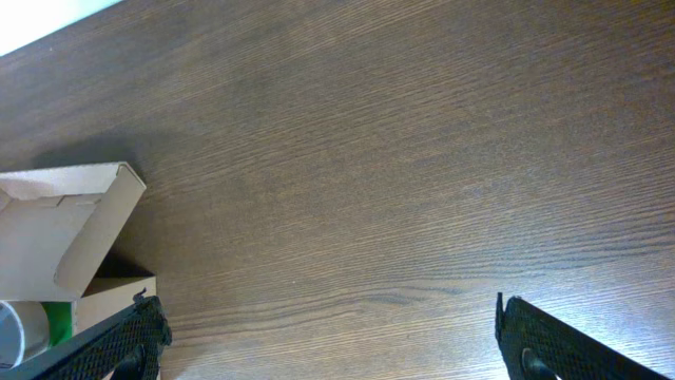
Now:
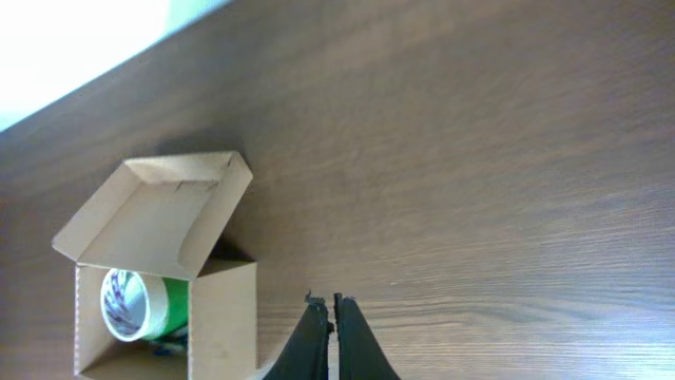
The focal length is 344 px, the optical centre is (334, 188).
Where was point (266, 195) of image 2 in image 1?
[163, 206]
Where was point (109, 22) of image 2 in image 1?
out of view
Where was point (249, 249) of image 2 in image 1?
[147, 263]
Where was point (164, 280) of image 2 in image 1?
[43, 305]
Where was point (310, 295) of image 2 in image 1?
[214, 303]
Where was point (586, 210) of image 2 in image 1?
[449, 201]
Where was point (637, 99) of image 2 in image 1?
[479, 107]
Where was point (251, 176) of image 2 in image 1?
[144, 187]
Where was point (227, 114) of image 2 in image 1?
[116, 123]
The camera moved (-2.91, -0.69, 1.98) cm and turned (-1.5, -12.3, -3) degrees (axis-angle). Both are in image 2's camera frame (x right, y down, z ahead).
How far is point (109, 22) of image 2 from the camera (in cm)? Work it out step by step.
Match in image 1: out of view, so can't triangulate
Depth ≈ 44.9 cm
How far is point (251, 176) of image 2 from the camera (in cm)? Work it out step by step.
Match in image 1: (144, 187)
Lens distortion: small
With the camera's turn undone = (144, 187) rotated by (1.5, 12.3, 3) degrees = (232, 171)
Disparity in x = 232 − 251 = -19 px
Pixels from centre = 232 − 334 = -102 px
Depth = (focal length × move right − pixels from centre × move ahead) / disparity = (344 × (-2.91) − (-102) × 1.98) / (-19) = (-1001.04 − (-201.96)) / (-19) = -799.08 / (-19) = 42.1 cm
